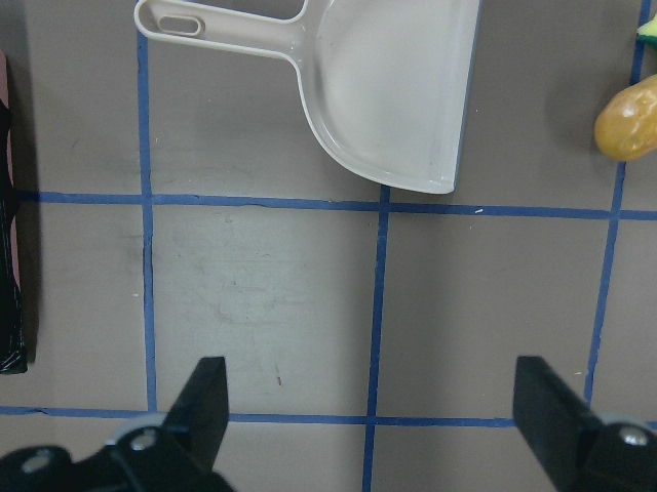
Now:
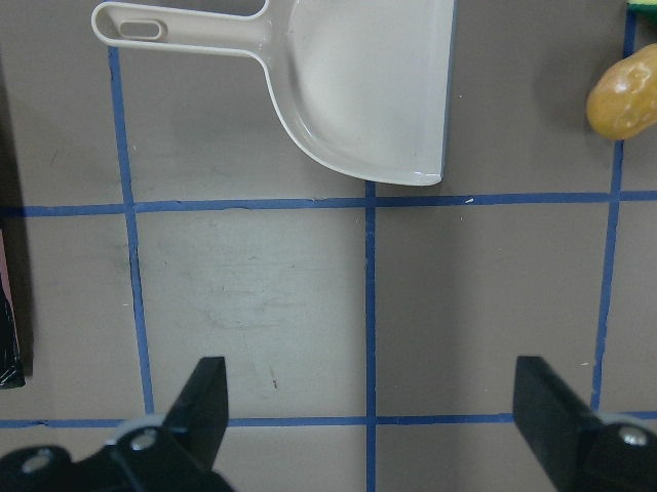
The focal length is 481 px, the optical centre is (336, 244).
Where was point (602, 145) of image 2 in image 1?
[606, 165]
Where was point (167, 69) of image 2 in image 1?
[195, 65]
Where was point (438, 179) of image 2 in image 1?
[451, 189]
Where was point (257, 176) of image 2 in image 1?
[276, 175]
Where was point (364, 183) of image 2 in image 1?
[380, 188]
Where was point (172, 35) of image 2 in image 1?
[210, 32]
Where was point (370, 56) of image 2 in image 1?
[393, 67]
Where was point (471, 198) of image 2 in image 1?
[481, 208]
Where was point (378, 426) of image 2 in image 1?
[377, 427]
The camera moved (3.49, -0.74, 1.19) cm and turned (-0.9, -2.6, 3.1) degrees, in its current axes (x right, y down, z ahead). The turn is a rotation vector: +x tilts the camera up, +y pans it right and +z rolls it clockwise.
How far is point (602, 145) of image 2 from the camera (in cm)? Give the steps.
Same point in image 1: (606, 165)
Lens distortion: small
Without the rotation = (606, 165) rotated by (0.9, 2.6, -3.1) degrees = (631, 139)
Shift in x = 631 - 602 = 29 px
Pixels from centre = 631 - 336 = 295 px
Depth = (focal length * move right - pixels from centre * move ahead) / shift = (481 * 3.49 - 295 * 1.19) / 29 = (1678.69 - 351.05) / 29 = 1327.64 / 29 = 45.8 cm
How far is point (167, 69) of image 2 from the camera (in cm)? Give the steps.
Same point in image 1: (195, 65)
Lens distortion: small
Without the rotation = (195, 65) rotated by (0.9, 2.6, -3.1) degrees = (208, 66)
Shift in x = 208 - 167 = 41 px
Pixels from centre = 208 - 336 = -128 px
Depth = (focal length * move right - pixels from centre * move ahead) / shift = (481 * 3.49 - (-128) * 1.19) / 41 = (1678.69 - (-152.32)) / 41 = 1831.01 / 41 = 44.7 cm
